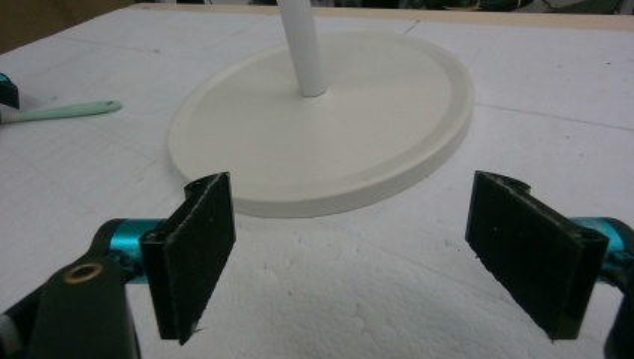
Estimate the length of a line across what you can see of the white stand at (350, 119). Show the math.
True size ≈ 18.1 cm
Opposite edges: (174, 161), (473, 91)
Size in pixels = sqrt((473 - 174)^2 + (161 - 91)^2) = 307 px
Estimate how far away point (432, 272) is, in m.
0.13
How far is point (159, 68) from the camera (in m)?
0.35
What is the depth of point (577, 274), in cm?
6.1
